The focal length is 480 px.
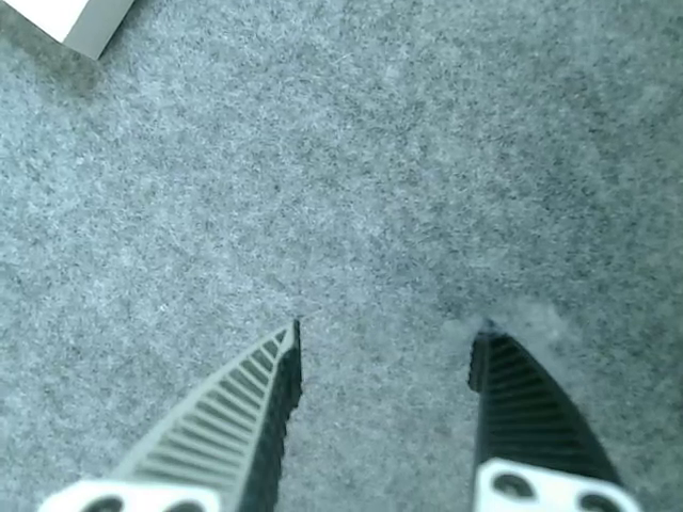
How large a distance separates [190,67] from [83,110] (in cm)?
4.5

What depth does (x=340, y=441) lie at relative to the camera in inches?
7.61

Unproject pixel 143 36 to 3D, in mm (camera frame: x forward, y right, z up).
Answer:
(180, -73, 82)

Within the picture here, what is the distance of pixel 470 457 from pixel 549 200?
103 millimetres

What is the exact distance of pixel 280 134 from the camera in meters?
0.180

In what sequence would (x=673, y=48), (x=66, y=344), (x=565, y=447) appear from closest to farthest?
1. (x=565, y=447)
2. (x=673, y=48)
3. (x=66, y=344)

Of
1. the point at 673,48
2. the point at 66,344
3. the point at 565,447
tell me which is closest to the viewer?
the point at 565,447

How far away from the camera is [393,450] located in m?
0.192

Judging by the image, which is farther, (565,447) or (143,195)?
(143,195)

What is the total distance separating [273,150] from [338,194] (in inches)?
1.16

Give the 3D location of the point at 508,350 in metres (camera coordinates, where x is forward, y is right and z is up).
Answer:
(0.115, 0.040, -0.022)

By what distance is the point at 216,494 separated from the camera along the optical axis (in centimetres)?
7.4

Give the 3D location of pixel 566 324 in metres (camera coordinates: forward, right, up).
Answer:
(0.181, 0.085, -0.025)

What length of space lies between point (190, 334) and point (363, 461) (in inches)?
3.38

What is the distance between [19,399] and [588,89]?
252mm

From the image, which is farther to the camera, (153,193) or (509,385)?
(153,193)

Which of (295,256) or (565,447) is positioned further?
(295,256)

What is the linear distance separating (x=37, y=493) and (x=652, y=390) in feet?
0.829

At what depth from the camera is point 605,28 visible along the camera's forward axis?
0.167 m

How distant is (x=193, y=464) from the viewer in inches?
3.13

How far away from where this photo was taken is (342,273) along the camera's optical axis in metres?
0.185

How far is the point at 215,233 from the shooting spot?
187mm

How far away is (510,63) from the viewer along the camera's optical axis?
0.171 metres
